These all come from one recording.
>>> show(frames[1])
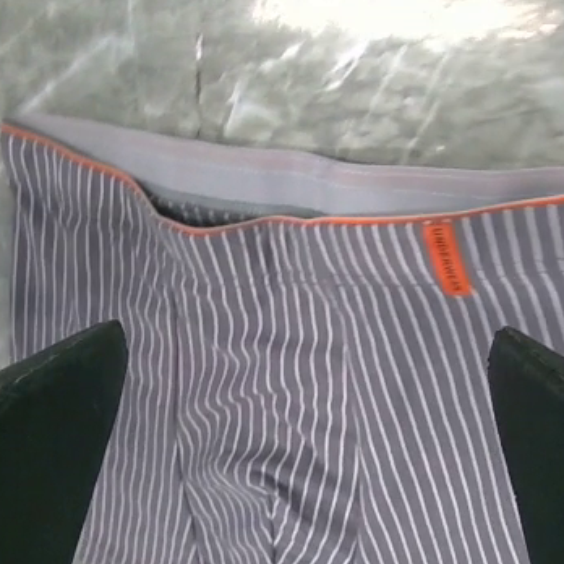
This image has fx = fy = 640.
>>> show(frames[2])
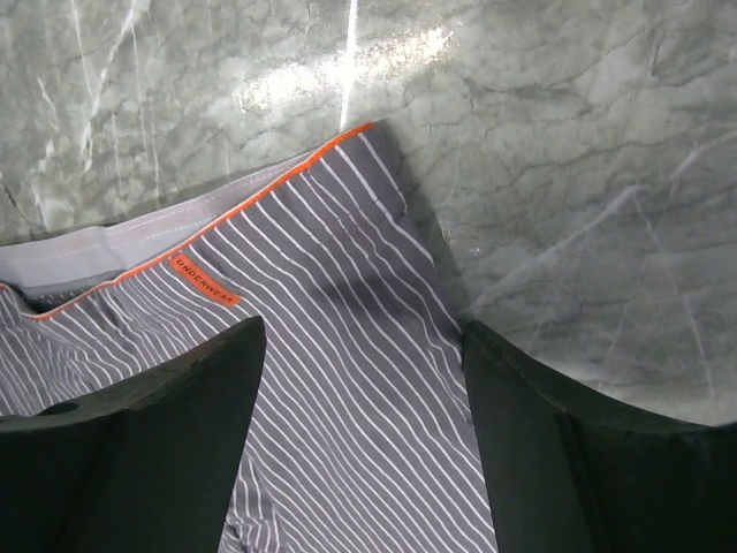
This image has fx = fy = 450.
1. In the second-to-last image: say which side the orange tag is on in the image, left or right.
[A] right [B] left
[A]
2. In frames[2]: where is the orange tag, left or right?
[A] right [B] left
[B]
